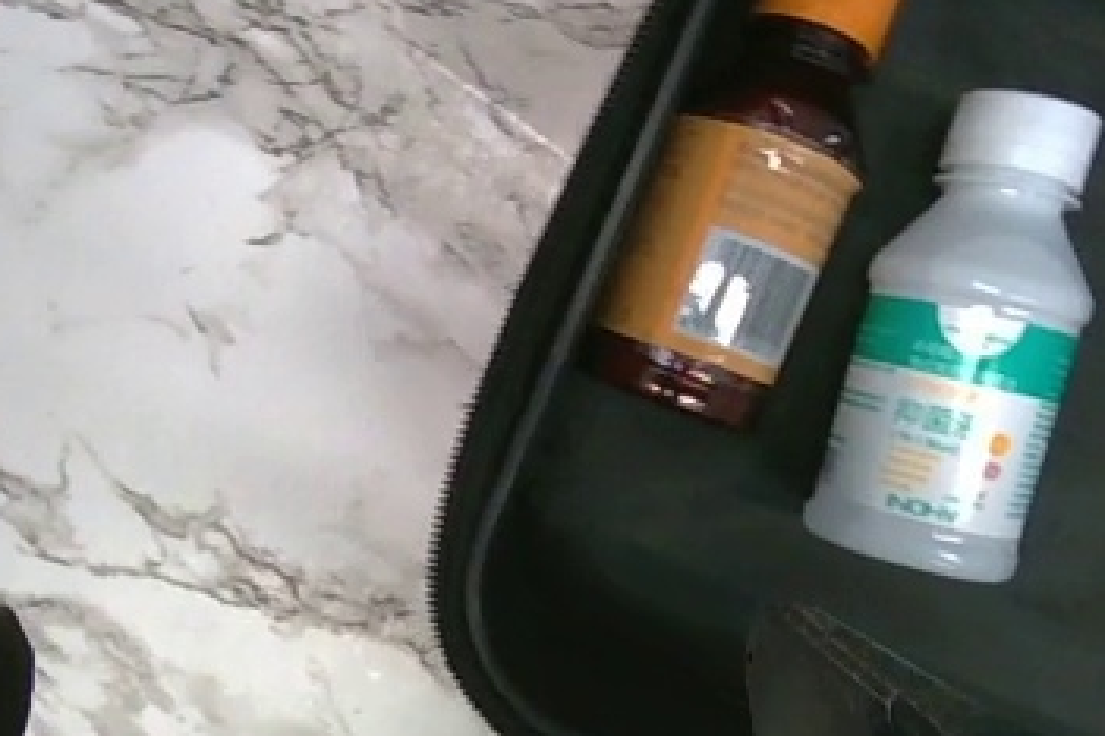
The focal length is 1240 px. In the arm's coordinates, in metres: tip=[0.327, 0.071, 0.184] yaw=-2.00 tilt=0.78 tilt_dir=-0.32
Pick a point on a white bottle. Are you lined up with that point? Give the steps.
White bottle: pixel (980, 306)
Spot straight below the gripper: (455, 529)
Gap right in the image ≈ 0.104 m
Gap up in the image ≈ 0.042 m
Image right, in the arm's axes = (cos(yaw), sin(yaw)) = (cos(-2.00), sin(-2.00)) = (-0.416, -0.909)
Image up, in the arm's axes = (-sin(yaw), cos(yaw)) = (0.909, -0.416)
Move = gap right × image right + gap up × image up = 0.104 × (-0.416, -0.909) + 0.042 × (0.909, -0.416) = (-0.005, -0.112) m
Goal = tip + move = (0.327, 0.071) + (-0.005, -0.112) = (0.322, -0.041) m
Distance to move = √((-0.005)² + (-0.112)²) = 0.112 m
Lined up (within 0.02 m)? 0.112 ≥ 0.02, so no
